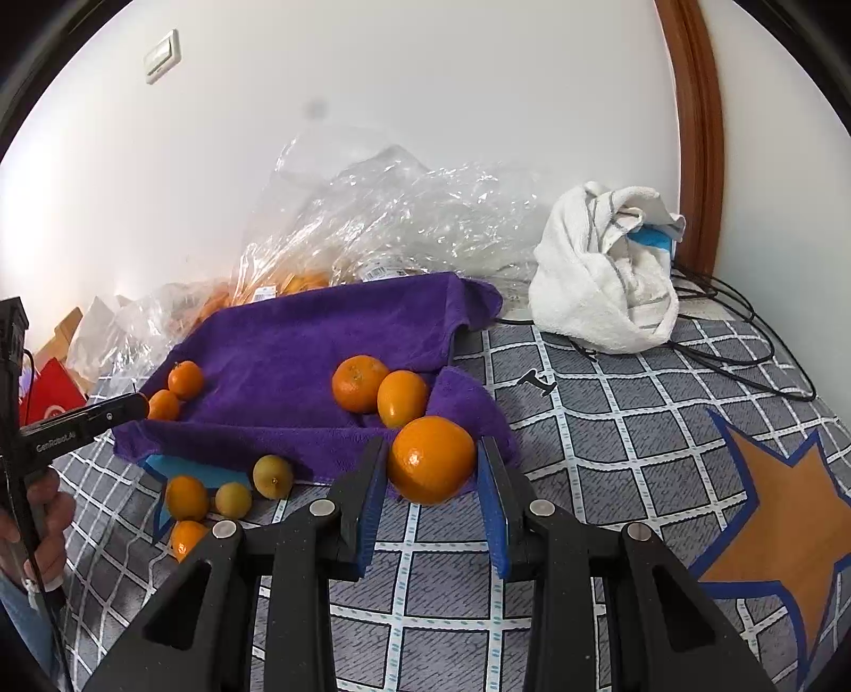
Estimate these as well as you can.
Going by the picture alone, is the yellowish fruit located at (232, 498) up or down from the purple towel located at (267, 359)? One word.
Down.

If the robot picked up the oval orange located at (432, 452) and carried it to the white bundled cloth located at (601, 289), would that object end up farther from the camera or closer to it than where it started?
Farther.

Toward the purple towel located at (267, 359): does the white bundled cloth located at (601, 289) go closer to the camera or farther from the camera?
Farther.

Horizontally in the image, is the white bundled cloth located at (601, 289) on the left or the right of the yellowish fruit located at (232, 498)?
Right.

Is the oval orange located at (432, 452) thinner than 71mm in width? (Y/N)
Y.

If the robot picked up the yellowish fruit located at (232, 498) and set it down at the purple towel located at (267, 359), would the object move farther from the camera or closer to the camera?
Farther.

